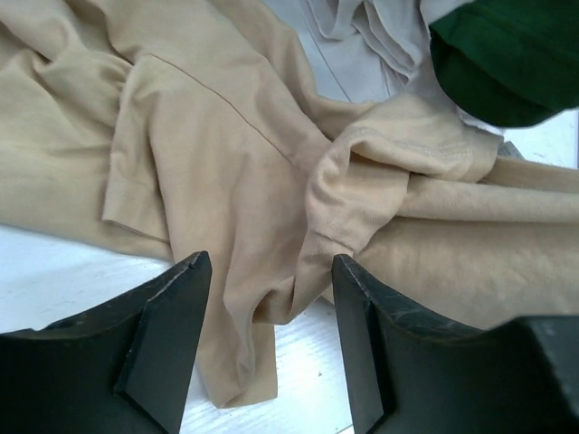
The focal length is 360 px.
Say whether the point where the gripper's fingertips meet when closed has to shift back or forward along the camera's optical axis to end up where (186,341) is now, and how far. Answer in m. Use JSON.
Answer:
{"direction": "back", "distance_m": 0.033}

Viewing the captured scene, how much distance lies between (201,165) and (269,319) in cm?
9.3

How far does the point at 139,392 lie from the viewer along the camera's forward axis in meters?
0.080

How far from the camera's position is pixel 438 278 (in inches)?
7.19

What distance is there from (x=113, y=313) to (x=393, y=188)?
0.138 m

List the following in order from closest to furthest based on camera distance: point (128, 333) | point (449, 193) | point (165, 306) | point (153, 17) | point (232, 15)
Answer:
point (128, 333) → point (165, 306) → point (449, 193) → point (153, 17) → point (232, 15)

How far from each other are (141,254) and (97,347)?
141 mm

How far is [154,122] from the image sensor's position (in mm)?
195

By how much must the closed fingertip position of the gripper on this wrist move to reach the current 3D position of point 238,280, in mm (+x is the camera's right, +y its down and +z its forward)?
(-18, 14, 35)

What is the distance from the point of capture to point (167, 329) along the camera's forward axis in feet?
0.324

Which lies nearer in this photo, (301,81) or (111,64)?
(111,64)

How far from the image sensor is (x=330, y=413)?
0.715 feet

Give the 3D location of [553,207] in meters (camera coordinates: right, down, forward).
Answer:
(0.125, -0.006, 0.163)

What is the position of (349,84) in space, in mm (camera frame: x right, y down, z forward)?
(55, -112, 291)

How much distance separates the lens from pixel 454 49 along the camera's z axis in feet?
0.654

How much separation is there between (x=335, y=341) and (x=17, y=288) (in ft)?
0.592

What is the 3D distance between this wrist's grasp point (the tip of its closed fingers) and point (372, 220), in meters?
0.052

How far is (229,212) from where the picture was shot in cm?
20.2

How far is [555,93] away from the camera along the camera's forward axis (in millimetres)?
187

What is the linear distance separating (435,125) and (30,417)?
8.27 inches

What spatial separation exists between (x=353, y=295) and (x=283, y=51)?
19.6 centimetres

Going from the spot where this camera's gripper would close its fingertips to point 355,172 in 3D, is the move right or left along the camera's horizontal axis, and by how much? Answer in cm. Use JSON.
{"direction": "right", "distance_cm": 4.0}

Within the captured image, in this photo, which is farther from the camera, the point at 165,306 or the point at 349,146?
the point at 349,146

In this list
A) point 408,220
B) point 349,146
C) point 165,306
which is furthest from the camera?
point 408,220

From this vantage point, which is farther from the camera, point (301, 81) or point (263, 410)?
point (301, 81)

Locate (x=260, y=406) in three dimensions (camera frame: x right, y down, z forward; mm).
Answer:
(-13, 107, 203)

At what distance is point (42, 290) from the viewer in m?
0.177
